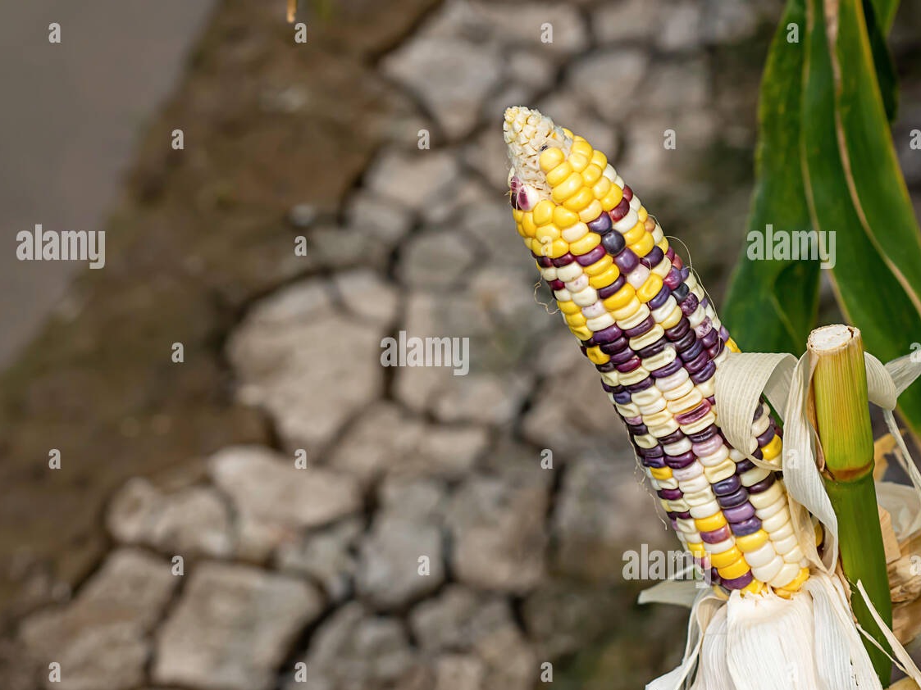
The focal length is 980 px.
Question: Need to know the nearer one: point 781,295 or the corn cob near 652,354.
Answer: corn cob near 652,354

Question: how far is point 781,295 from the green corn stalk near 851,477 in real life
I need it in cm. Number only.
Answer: 12.3

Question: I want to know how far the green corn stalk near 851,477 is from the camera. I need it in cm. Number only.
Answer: 29.6

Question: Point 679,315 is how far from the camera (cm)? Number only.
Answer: 30.0

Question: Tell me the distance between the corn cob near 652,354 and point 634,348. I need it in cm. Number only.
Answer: 0.6

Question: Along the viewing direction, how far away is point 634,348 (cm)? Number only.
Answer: 29.9

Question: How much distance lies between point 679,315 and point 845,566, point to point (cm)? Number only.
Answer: 9.8

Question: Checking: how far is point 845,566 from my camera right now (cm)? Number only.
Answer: 31.2

